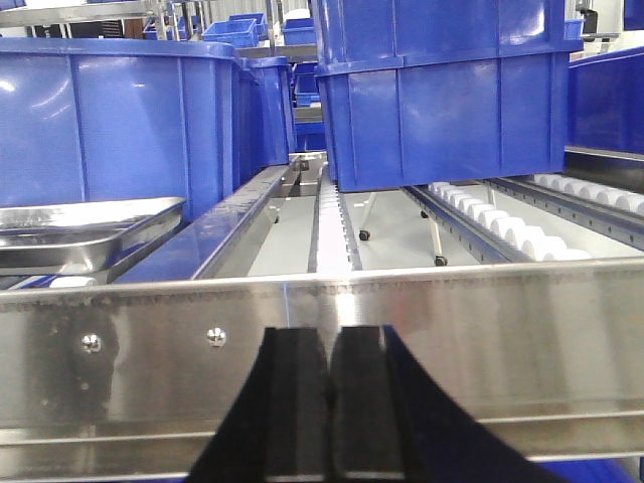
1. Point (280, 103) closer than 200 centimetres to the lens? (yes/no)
Yes
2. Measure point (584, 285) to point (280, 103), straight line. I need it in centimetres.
88.2 centimetres
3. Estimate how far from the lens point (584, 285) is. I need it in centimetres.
22.5 centimetres
